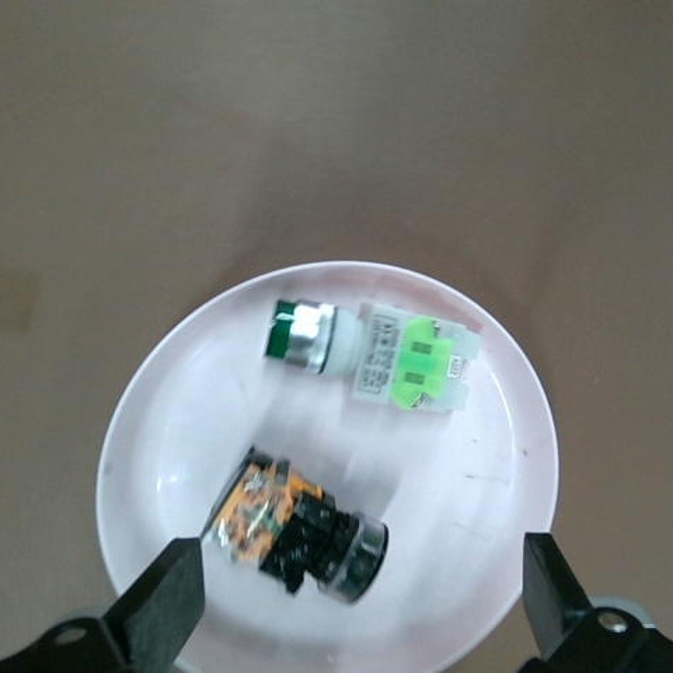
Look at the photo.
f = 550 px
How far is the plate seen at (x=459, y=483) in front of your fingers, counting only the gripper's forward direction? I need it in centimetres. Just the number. 8.2
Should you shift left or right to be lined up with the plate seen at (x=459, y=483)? right
